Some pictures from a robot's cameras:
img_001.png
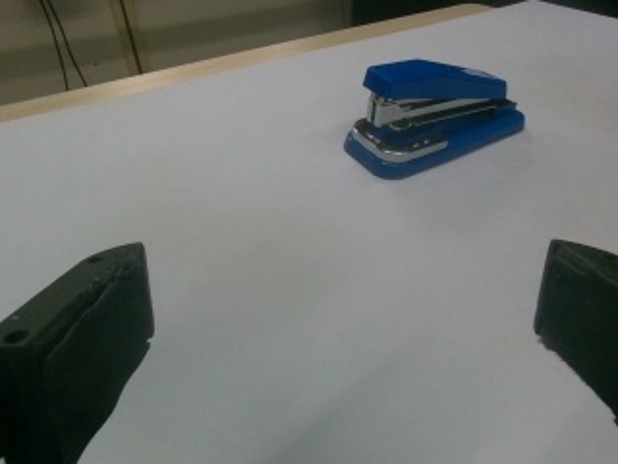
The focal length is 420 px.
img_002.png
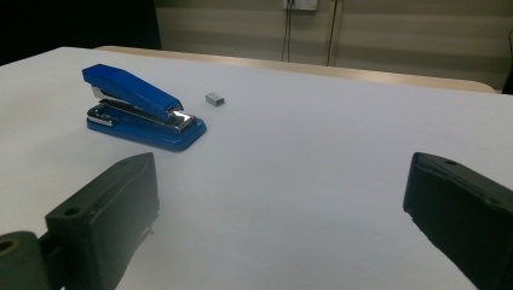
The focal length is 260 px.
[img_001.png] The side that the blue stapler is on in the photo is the right.
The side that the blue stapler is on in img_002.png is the left.
